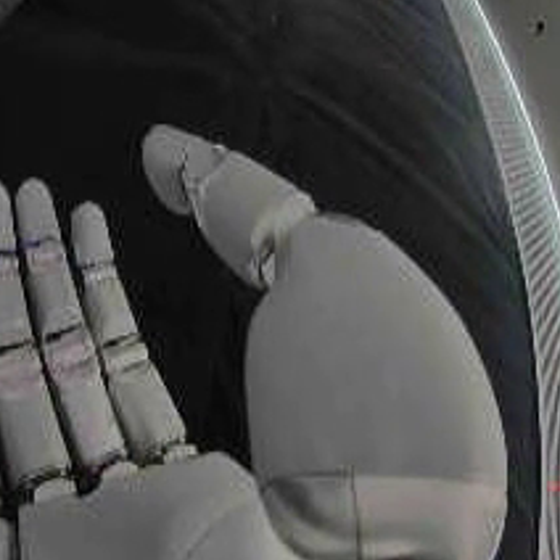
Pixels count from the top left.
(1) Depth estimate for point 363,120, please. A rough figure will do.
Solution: Looks like 1.04 m.
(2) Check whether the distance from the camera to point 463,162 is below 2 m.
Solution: yes
